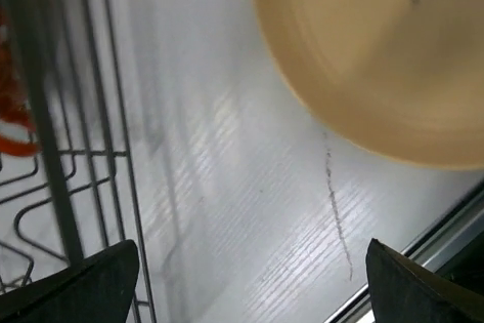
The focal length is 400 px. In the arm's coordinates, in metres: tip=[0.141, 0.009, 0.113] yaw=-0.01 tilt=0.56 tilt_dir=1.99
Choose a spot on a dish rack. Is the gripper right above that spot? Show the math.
Dish rack: pixel (14, 219)
Where the gripper would land: (303, 171)
Offset right in the image ≈ -0.223 m
Offset up in the image ≈ -0.051 m
Image right, in the arm's axes = (cos(yaw), sin(yaw)) = (cos(-0.01), sin(-0.01)) = (1.000, -0.010)
Image up, in the arm's axes = (-sin(yaw), cos(yaw)) = (0.010, 1.000)
Move = offset right × image right + offset up × image up = -0.223 × (1.000, -0.010) + (-0.051) × (0.010, 1.000) = (-0.224, -0.049) m
New position = tip + move = (0.141, 0.009) + (-0.224, -0.049) = (-0.083, -0.040) m
Length of the move = √((-0.224)² + (-0.049)²) = 0.229 m
Lined up (within 0.02 m)? 0.229 ≥ 0.02, so no
